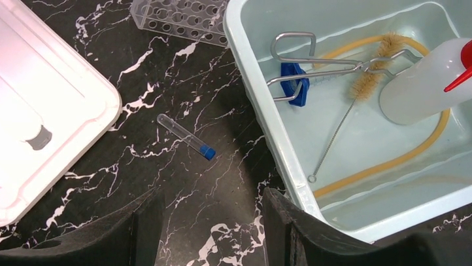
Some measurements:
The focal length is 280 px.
Horizontally, the gripper falls on this side of the mint-green bin at pixel [452, 18] in the photo: left
Direction to move the gripper sideways, away from the red-nozzled wash bottle at pixel [408, 106]: left.
The red-nozzled wash bottle at pixel [408, 106] is the target; the vertical direction the mint-green bin at pixel [452, 18] needs to travel in the image is down.
